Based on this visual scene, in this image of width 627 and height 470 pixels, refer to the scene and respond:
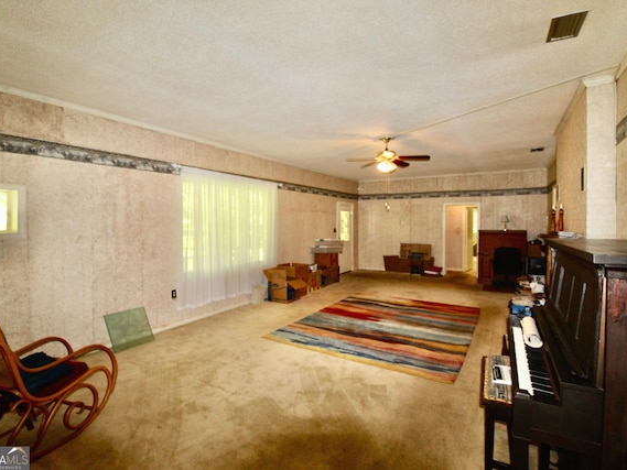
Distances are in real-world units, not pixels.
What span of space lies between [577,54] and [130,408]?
4330 mm

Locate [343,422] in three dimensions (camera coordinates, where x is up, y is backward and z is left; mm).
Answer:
(-1345, -2269, -212)

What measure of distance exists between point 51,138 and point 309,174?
4873 mm

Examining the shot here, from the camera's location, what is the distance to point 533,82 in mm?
2847

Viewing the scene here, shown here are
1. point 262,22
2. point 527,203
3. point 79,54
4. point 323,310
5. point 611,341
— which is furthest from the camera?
point 527,203

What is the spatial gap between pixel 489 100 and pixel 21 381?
4.43 m

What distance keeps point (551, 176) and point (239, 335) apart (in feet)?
23.5

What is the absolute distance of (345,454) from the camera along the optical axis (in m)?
1.95

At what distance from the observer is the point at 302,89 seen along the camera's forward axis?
9.69 ft

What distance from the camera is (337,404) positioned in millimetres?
2492

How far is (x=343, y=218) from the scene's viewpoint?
8.96 meters

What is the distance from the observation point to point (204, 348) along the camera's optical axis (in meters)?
3.63

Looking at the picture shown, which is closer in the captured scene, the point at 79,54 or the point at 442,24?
the point at 442,24

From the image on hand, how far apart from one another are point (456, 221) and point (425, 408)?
318 inches

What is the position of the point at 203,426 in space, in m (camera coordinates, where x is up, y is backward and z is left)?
(-1.36, -2.23, 0.78)

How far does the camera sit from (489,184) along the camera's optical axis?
8.05 metres

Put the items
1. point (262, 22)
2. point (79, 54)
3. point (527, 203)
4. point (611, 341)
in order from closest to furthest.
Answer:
point (611, 341) < point (262, 22) < point (79, 54) < point (527, 203)

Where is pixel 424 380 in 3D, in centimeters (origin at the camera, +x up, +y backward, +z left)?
(-132, -288, -101)

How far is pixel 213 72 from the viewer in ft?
8.56

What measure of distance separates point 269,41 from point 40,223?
2.86m

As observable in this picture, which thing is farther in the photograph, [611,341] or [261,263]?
[261,263]

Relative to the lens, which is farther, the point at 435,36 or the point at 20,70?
the point at 20,70

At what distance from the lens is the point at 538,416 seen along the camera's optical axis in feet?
4.40
